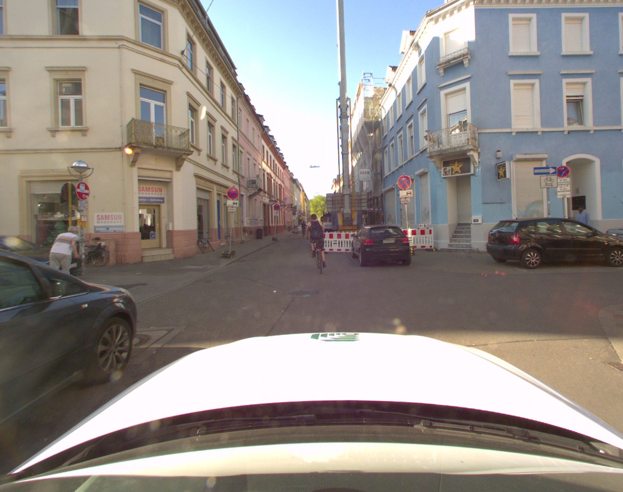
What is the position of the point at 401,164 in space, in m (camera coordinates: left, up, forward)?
(-6.23, 5.60, 19.67)

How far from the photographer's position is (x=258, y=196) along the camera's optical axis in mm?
30874

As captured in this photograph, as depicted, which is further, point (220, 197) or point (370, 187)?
point (370, 187)

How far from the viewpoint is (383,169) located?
24.6m

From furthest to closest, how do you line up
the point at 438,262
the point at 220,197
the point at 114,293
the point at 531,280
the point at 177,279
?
1. the point at 220,197
2. the point at 438,262
3. the point at 177,279
4. the point at 531,280
5. the point at 114,293

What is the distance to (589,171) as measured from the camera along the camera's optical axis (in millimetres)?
12143

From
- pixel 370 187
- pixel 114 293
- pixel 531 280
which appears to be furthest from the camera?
pixel 370 187

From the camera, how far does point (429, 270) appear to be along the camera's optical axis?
28.5 feet

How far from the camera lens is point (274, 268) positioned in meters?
10.5

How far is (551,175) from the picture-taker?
971 centimetres

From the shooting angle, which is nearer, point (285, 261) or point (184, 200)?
point (285, 261)

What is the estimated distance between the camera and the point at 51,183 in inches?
501

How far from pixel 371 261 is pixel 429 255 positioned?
3.43 meters

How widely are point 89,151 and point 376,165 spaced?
22.5 m

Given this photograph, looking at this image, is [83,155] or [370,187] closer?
[83,155]

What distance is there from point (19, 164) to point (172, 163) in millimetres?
5560

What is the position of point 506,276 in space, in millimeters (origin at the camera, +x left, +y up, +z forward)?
(-4881, -747, 7150)

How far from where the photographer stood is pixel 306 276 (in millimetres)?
8670

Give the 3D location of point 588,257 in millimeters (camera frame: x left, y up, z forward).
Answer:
(-7869, -316, 7950)

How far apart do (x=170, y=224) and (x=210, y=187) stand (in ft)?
14.0

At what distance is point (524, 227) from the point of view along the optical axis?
8127 millimetres

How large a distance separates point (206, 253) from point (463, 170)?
13.0m

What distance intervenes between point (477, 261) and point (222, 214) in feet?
50.3
